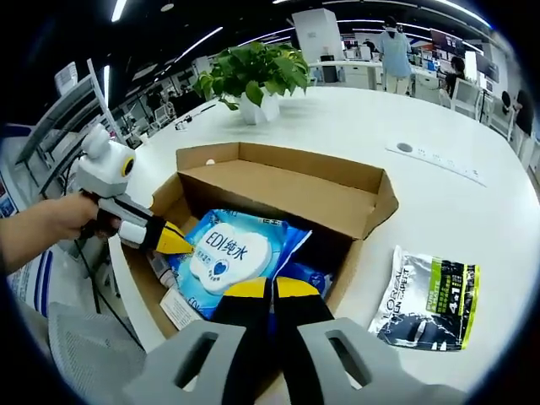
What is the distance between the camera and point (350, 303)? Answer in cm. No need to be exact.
16

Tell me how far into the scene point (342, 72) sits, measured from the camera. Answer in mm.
3512

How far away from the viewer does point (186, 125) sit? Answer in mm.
941

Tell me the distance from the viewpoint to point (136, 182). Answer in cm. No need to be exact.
56

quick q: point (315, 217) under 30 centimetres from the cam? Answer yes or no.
yes

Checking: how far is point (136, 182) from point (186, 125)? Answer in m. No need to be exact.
0.54

